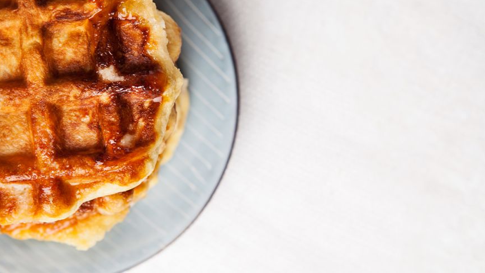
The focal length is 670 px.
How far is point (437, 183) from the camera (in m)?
0.300
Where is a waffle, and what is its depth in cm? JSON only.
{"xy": [114, 203], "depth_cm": 24.7}
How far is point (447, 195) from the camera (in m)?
0.301
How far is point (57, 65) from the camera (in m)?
0.230
